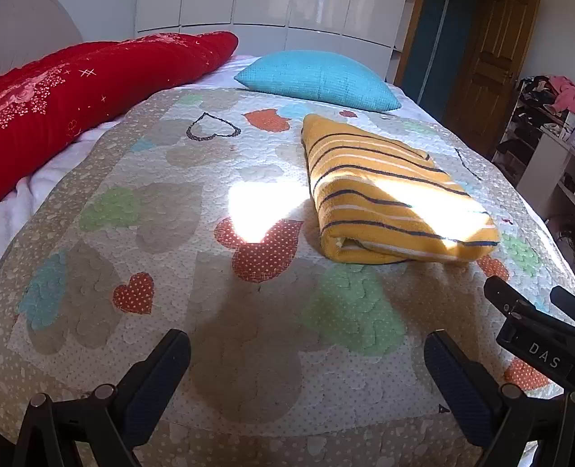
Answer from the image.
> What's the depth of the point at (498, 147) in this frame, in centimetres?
Approx. 183.0 cm.
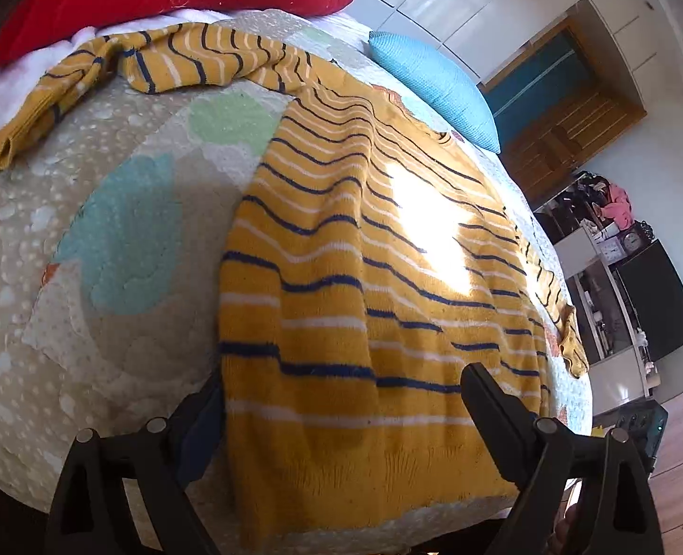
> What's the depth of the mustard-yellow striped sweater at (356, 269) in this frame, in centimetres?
Approx. 13.8 cm.
